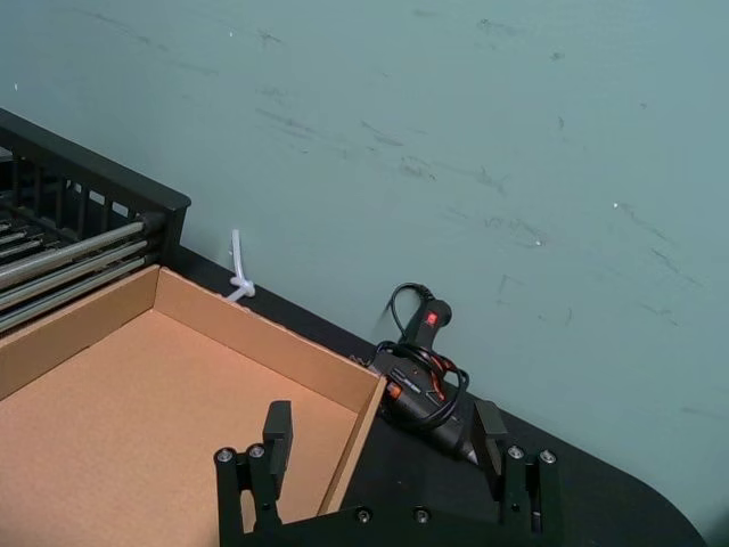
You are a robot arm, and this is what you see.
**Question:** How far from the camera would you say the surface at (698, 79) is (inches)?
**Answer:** 12in, roughly.

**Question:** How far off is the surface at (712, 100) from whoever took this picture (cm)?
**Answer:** It's about 30cm away.

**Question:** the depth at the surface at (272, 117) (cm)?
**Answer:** Estimated at 40cm.

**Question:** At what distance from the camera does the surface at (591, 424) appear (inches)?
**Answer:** Approximately 16in.

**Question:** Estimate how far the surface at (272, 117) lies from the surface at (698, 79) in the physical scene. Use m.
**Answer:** I get 0.32m.

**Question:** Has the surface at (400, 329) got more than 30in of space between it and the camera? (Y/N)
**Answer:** N

